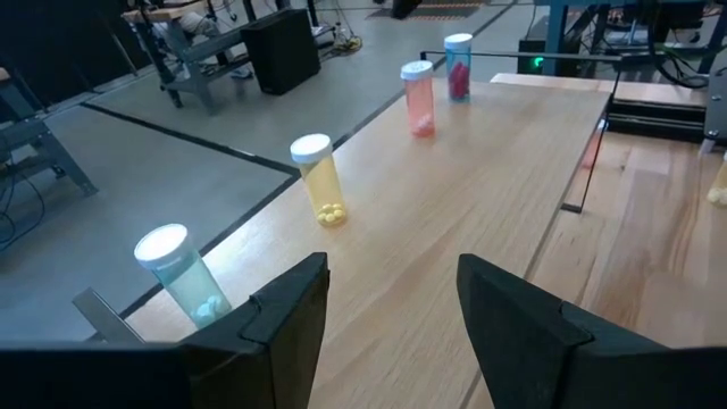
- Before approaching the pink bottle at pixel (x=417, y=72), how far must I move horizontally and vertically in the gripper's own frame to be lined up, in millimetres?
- right: 32 mm / up: 57 mm
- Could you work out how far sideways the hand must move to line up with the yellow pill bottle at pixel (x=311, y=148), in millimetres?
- left: 44 mm
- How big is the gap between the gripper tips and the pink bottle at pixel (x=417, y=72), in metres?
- around 0.239 m
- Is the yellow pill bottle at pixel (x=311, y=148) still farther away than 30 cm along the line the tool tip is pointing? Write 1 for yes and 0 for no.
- 0
